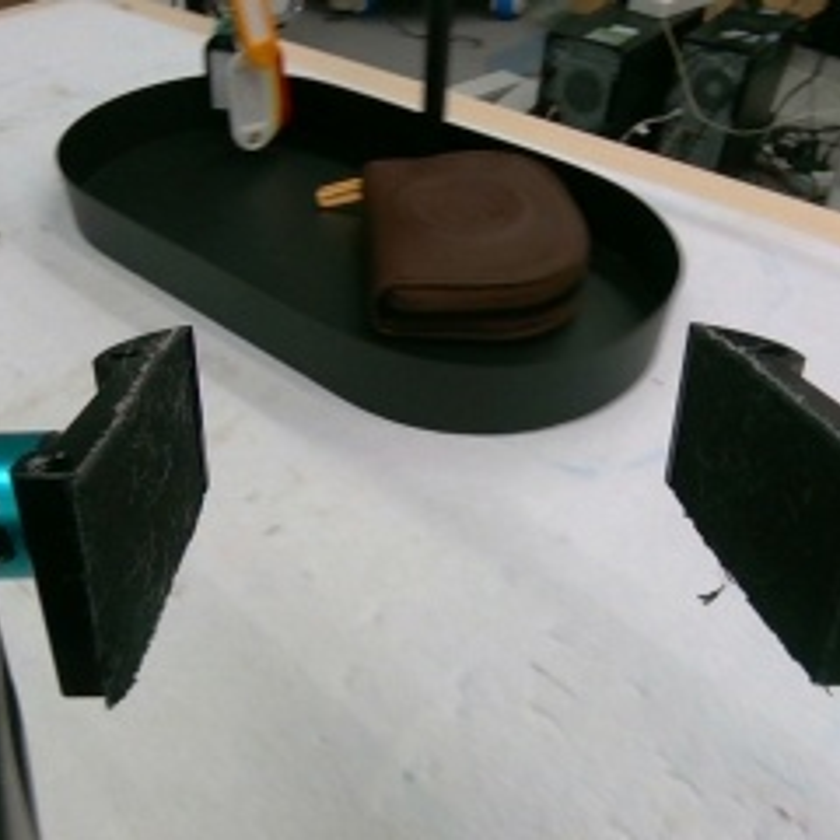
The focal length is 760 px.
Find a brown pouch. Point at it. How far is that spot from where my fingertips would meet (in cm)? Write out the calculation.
Where the fingertips would meet: pixel (437, 463), depth ≈ 11.2 cm
Brown pouch: pixel (477, 236), depth ≈ 29.0 cm
Ahead = object depth − fingertip depth = 29.0 − 11.2 = 17.8 cm
Right of the fingertips ≈ 2.9 cm
Down from the fingertips ≈ -7.6 cm
Total distance = √(ahead² + right² + down²) = √(17.8² + 2.9² + (-7.6)²) = 19.6 cm
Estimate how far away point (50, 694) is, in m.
0.19
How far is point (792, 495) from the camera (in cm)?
8.2
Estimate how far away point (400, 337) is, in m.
0.29
